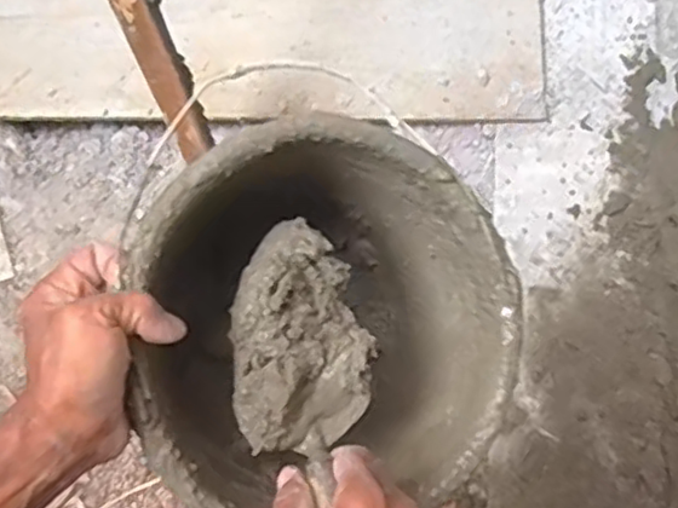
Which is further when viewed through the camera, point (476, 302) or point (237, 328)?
point (476, 302)

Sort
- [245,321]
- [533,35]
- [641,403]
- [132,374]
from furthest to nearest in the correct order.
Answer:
[533,35], [641,403], [245,321], [132,374]

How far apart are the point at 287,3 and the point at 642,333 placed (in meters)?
0.913

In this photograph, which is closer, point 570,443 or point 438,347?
point 438,347

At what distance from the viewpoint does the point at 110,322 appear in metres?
0.442

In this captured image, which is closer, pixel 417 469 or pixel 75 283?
pixel 75 283

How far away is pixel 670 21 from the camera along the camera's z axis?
4.591 feet

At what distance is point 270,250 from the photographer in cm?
53.5

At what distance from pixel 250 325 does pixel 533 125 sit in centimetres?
107.7

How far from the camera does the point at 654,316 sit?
1289mm

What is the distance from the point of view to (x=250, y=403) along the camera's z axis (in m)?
0.509

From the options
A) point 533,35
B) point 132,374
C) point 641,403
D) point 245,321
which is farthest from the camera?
point 533,35

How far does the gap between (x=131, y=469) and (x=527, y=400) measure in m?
0.723

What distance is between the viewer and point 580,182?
1412mm

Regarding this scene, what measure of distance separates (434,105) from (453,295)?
932 millimetres

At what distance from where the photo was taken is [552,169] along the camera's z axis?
1427mm

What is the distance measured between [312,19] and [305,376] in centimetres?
113.4

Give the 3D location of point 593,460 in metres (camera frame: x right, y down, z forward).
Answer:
(0.438, 0.355, 1.267)

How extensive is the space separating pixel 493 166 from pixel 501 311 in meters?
0.949

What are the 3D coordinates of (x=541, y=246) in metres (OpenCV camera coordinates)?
(0.376, -0.014, 1.393)

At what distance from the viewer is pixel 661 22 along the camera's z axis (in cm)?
144.3

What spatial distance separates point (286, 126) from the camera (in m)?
0.510

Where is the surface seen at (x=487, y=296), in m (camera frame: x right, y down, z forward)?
(0.111, 0.032, 0.564)
